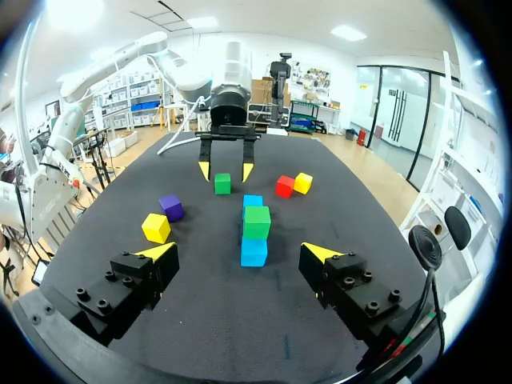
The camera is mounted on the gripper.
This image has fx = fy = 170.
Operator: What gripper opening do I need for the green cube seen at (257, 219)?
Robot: About 3.1 centimetres
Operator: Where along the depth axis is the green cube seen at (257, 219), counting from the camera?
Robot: About 19.0 centimetres
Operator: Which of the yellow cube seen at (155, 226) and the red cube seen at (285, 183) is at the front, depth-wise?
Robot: The yellow cube
